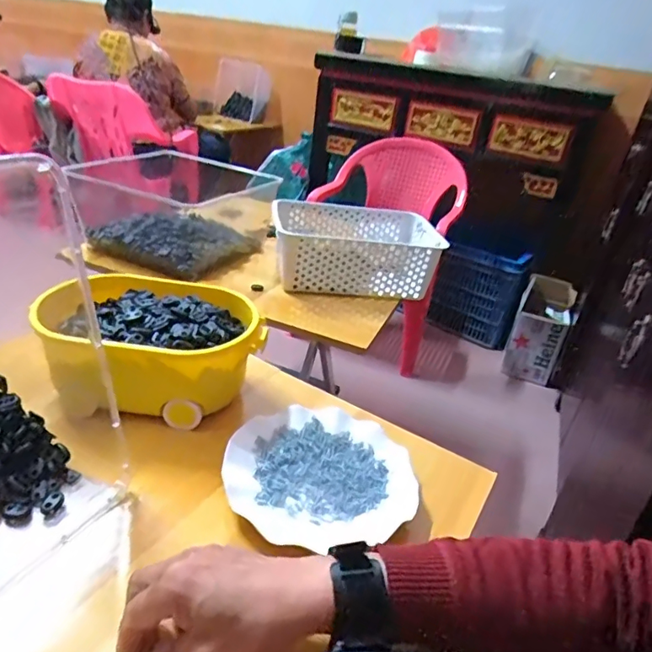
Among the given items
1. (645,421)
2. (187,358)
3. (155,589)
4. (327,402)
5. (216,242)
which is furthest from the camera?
(645,421)

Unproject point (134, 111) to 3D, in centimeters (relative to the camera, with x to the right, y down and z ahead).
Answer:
(-73.4, -82.1, 193.6)

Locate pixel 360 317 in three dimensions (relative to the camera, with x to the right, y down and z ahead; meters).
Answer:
(0.063, -0.015, 0.937)

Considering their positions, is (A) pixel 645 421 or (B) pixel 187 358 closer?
(B) pixel 187 358

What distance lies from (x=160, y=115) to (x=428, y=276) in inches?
67.53

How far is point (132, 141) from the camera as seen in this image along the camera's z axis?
6.684ft

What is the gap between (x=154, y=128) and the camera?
2.01 meters

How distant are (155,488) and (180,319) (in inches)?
6.91

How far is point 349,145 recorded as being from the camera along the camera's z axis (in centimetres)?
181.0

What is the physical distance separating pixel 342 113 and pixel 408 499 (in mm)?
1609

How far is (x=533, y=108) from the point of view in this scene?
153.1cm

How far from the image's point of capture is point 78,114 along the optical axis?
203.3 cm

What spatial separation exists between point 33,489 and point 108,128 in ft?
6.38

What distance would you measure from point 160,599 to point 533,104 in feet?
5.33

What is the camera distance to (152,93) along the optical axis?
7.007ft

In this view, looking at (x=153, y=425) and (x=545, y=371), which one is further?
(x=545, y=371)

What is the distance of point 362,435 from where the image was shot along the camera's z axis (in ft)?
1.82

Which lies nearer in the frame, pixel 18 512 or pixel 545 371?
pixel 18 512

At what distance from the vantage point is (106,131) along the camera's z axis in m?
2.05

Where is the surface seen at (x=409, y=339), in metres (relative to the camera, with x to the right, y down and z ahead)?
(0.310, 0.051, 1.869)

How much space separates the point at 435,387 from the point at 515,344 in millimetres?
319

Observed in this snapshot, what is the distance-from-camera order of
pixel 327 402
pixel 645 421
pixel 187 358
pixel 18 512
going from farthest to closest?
pixel 645 421 → pixel 327 402 → pixel 187 358 → pixel 18 512

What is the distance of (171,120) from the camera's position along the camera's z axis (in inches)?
85.88
